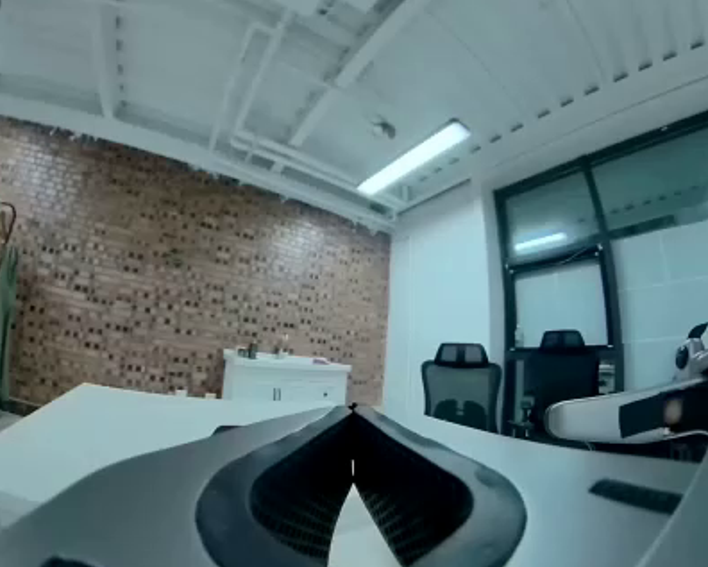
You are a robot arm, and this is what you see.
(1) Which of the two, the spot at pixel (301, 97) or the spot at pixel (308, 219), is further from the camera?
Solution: The spot at pixel (308, 219).
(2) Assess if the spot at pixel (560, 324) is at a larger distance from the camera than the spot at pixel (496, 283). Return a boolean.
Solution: False
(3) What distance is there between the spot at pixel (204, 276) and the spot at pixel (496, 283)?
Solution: 2.64 m.
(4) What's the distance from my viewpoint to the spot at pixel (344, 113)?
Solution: 2.16 m.
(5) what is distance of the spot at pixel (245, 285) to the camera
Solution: 2.41 m.
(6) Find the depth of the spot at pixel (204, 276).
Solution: 2.22 m.
